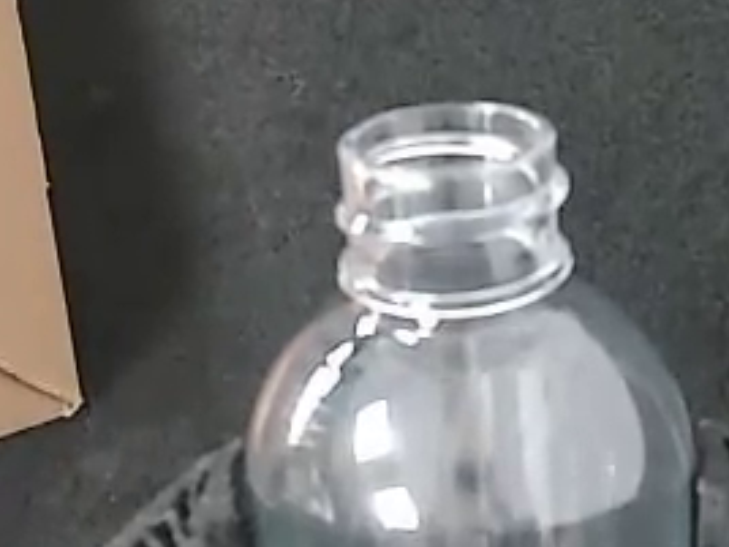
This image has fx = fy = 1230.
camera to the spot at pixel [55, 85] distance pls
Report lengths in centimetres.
Close to 28 centimetres.
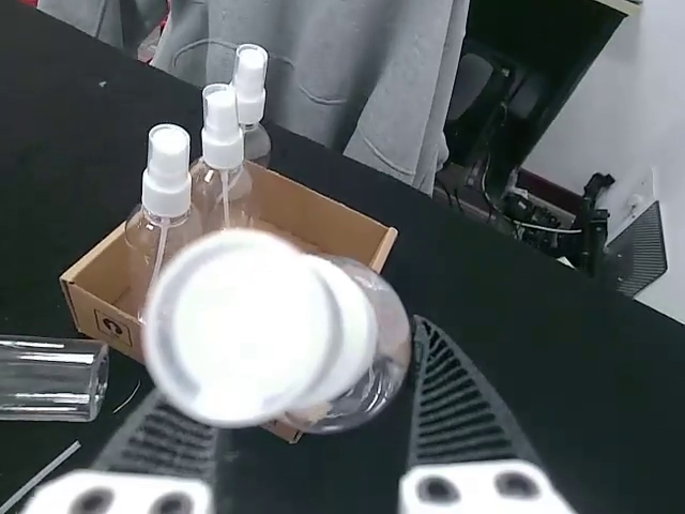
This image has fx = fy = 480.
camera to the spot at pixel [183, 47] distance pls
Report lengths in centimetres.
Close to 64 centimetres.
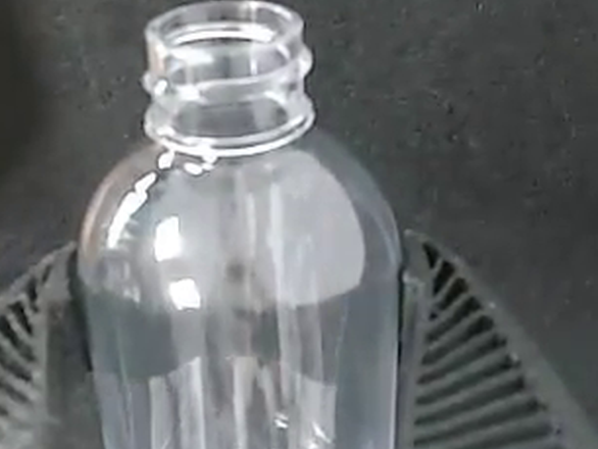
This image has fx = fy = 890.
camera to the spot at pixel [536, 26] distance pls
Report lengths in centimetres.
Close to 23 centimetres.
